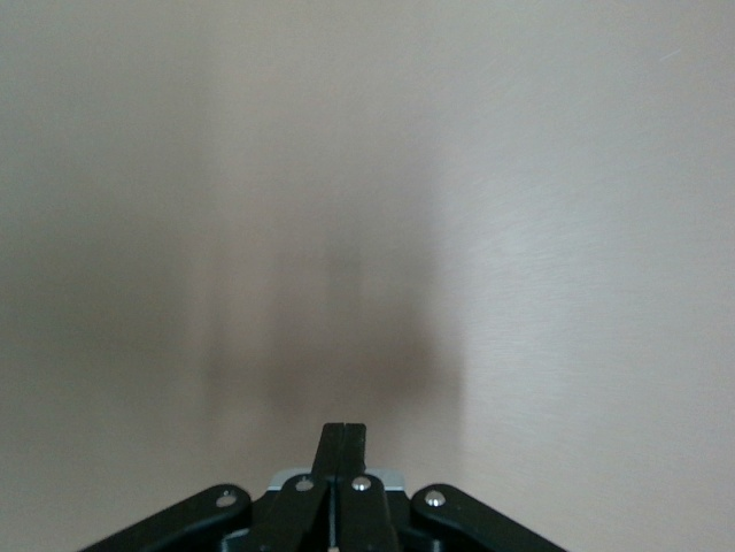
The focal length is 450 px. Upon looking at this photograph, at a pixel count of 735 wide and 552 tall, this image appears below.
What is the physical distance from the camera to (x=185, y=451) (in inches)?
7.64

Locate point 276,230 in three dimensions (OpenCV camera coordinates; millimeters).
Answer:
(-40, -21, 189)

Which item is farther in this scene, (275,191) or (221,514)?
(275,191)

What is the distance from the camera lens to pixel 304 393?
18.9cm

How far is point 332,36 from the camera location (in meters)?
0.186

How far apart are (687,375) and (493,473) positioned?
85 mm

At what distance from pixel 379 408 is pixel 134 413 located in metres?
0.109

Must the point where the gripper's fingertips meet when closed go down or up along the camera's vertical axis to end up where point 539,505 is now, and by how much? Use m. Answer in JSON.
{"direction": "down", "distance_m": 0.029}

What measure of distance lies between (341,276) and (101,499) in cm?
14.8

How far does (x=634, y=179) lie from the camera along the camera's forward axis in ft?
0.572

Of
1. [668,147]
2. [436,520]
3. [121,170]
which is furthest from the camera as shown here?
[121,170]

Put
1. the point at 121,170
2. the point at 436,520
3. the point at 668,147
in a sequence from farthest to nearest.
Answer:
the point at 121,170, the point at 668,147, the point at 436,520

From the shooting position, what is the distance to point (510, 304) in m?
0.180

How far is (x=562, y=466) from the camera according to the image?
0.179 m

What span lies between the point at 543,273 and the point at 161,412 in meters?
0.174

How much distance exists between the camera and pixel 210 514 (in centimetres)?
10.3

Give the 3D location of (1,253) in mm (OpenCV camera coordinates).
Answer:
(-168, -12, 200)

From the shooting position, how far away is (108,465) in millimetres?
198

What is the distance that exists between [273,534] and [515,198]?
14.6 centimetres

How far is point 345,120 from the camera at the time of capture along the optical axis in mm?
186

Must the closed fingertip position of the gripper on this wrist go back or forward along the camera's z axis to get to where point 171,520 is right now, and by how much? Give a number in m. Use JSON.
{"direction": "back", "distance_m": 0.063}

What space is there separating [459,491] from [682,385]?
118 mm

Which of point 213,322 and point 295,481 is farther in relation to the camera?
point 213,322

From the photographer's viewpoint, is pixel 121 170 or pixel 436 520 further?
pixel 121 170

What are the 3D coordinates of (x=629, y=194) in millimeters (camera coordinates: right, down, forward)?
(102, -34, 175)

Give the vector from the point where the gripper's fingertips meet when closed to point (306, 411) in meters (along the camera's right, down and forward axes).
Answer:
(-0.017, -0.007, 0.025)

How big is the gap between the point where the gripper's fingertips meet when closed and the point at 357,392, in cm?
2.8
